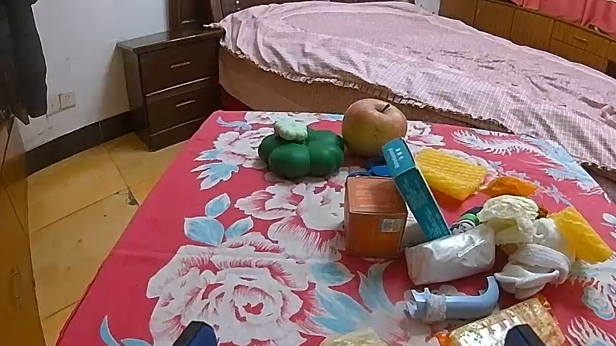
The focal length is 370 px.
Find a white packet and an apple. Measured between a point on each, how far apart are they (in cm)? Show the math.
White packet: pixel (451, 255), depth ≈ 26.0 cm
Apple: pixel (374, 125), depth ≈ 38.5 cm
Gap across the image ≈ 13.9 cm
Depth gap = 38.5 - 26.0 = 12.5 cm
Straight-line distance = sqrt(gap across the image^2 + depth gap^2) = sqrt(13.9^2 + 12.5^2) = 18.7 cm
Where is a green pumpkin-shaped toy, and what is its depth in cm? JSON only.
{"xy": [301, 151], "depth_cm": 36.6}
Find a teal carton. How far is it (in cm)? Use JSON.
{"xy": [414, 196], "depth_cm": 26.0}
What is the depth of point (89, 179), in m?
1.278
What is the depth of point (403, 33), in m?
1.669
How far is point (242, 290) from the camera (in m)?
0.250
